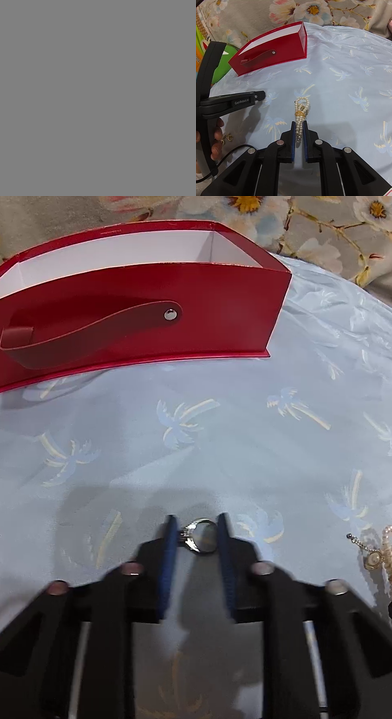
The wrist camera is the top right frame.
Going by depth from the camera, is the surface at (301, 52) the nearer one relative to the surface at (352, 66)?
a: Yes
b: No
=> b
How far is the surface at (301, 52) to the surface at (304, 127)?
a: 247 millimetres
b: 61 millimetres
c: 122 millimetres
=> a
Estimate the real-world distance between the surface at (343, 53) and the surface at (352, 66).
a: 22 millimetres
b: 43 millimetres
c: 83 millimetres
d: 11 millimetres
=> c
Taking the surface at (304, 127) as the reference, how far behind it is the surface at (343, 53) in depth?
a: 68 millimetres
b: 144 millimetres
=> b
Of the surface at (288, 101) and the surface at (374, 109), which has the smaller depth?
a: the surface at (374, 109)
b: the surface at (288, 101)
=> a
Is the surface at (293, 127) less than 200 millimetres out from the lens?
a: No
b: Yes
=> b
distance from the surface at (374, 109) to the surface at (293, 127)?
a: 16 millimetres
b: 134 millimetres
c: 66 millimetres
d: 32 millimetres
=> b
